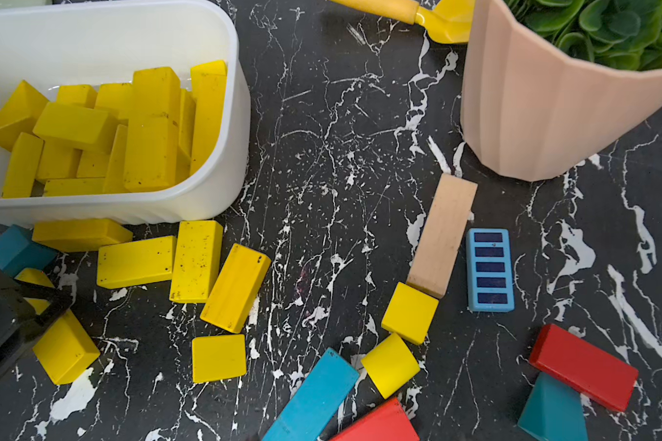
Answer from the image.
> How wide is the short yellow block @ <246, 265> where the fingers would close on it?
3.3 cm.
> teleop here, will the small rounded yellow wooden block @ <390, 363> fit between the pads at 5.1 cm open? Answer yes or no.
Yes.
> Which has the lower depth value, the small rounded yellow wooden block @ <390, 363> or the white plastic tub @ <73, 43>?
The small rounded yellow wooden block.
